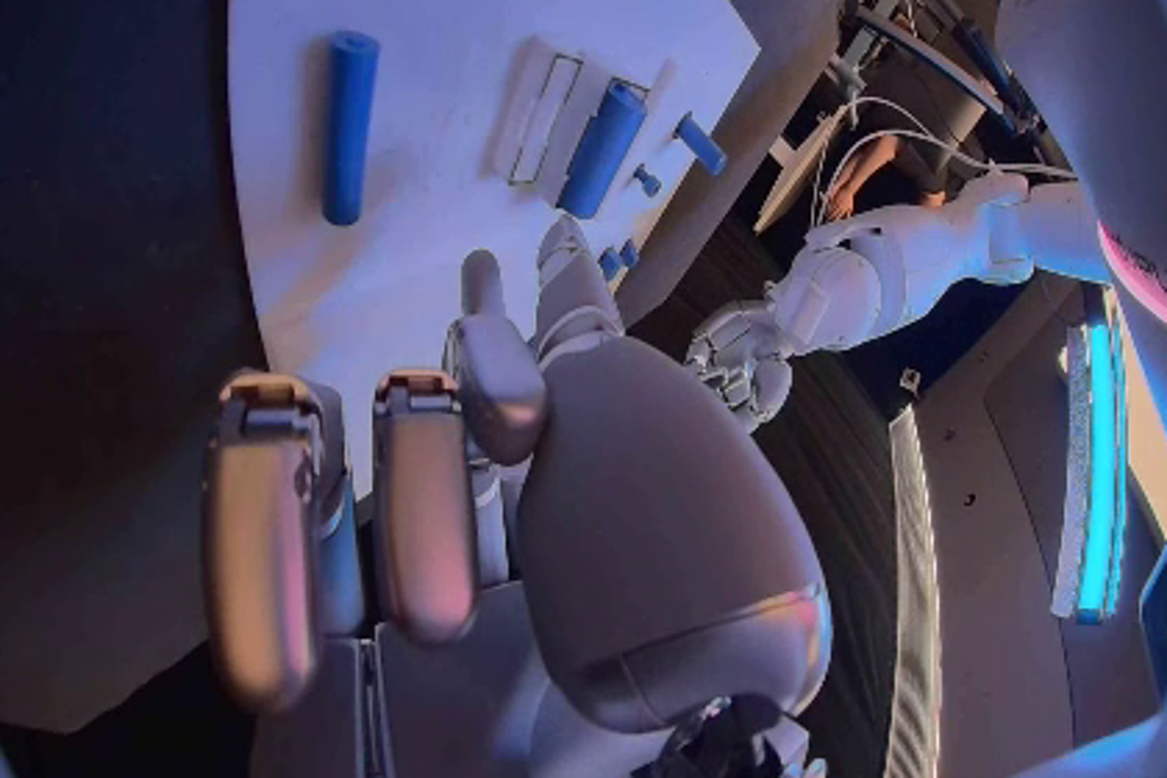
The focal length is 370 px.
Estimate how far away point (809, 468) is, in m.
1.554
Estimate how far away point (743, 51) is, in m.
0.267
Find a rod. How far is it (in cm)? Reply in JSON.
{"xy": [351, 120], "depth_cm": 8.9}
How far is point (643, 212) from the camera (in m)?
0.346
